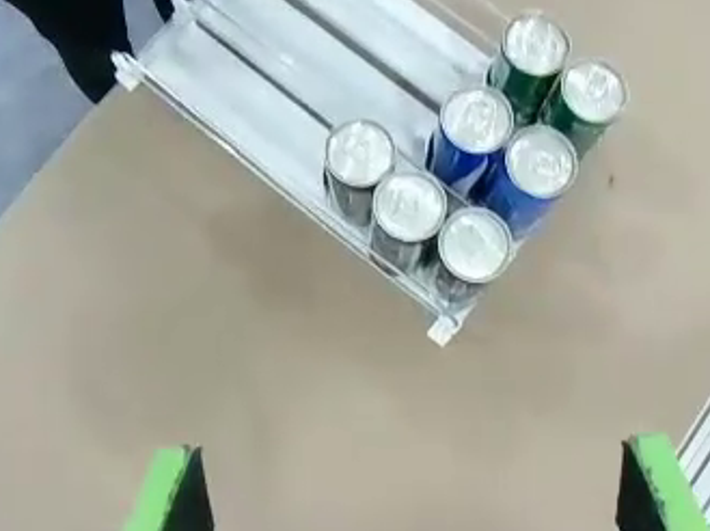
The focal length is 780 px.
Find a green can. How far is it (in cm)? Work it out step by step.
Location: (534, 46)
Edges: (499, 53), (555, 81)
Apparent size = √((555 - 499)² + (81 - 53)²) = 63 px
Physical size ≈ 4.6 cm
Distance = focal length × physical size / apparent size = 780 × 4.6 / 63 = 57.0 cm
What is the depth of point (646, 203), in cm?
68.5
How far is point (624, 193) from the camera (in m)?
0.685
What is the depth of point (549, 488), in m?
0.617
